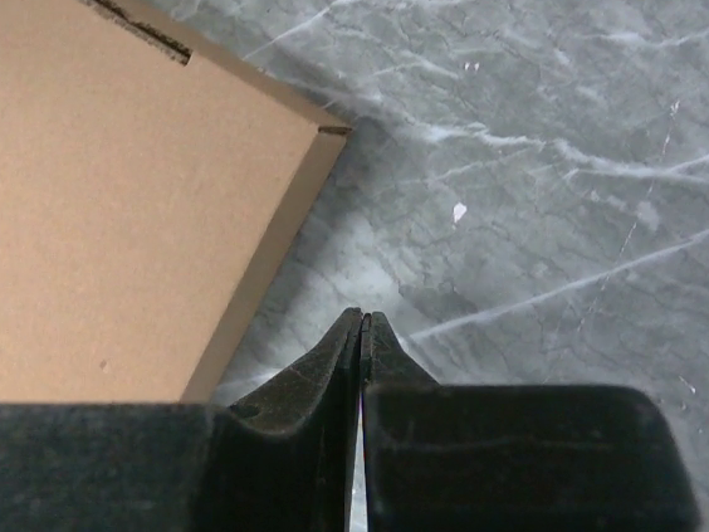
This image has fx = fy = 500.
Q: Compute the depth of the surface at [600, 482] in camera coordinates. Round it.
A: 3 cm
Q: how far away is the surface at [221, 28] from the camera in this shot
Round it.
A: 16 cm
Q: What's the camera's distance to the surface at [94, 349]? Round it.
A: 16 cm
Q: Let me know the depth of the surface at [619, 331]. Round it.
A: 15 cm
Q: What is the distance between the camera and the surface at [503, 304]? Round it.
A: 15 cm
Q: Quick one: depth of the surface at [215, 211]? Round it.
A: 14 cm
